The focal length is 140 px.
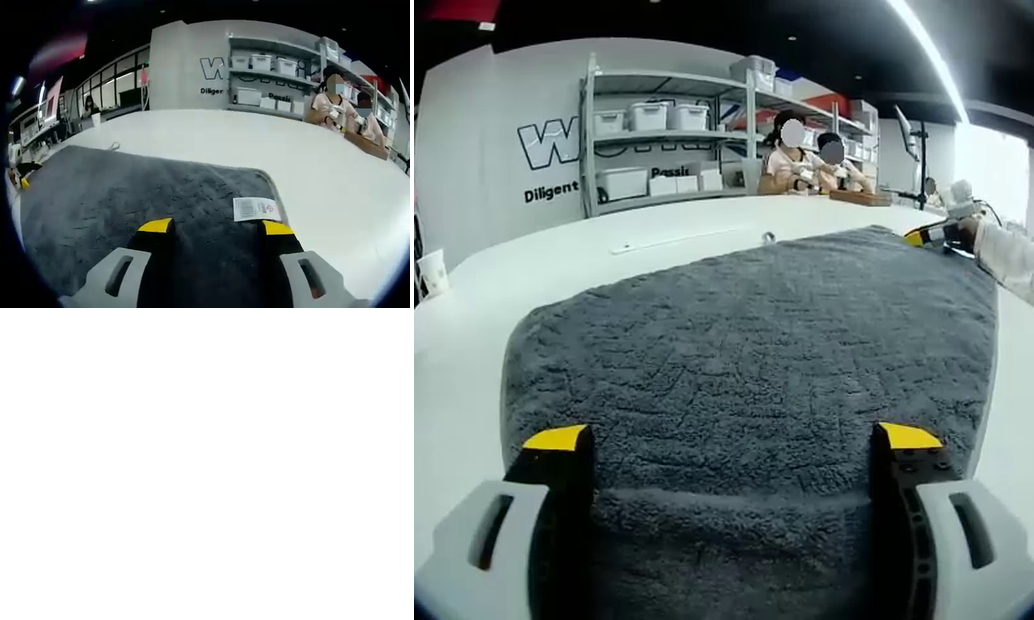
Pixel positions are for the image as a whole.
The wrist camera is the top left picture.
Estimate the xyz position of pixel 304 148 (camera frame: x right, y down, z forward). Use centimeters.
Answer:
(25.8, -3.1, 31.6)

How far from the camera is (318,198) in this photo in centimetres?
14.8

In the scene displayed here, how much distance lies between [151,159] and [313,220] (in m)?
0.272

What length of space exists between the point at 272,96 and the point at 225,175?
253.4cm

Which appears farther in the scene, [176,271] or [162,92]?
[162,92]

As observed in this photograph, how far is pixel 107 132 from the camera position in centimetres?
44.9

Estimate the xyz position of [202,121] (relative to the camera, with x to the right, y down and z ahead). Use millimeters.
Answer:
(-38, -148, 522)

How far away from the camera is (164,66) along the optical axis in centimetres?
217.9

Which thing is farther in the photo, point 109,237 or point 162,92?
point 162,92

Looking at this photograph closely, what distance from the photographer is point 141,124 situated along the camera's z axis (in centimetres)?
52.7

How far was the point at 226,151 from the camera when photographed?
27.5 cm

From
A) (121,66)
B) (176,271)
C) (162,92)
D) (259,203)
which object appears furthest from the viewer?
(121,66)

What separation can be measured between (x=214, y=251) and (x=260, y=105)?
216.8 cm

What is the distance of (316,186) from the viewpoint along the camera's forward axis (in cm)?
17.0

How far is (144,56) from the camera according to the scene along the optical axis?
8.435 feet

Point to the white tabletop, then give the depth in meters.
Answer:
(320, 173), 0.203 meters

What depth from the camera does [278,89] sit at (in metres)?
2.055

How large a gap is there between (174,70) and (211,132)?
102.95 inches
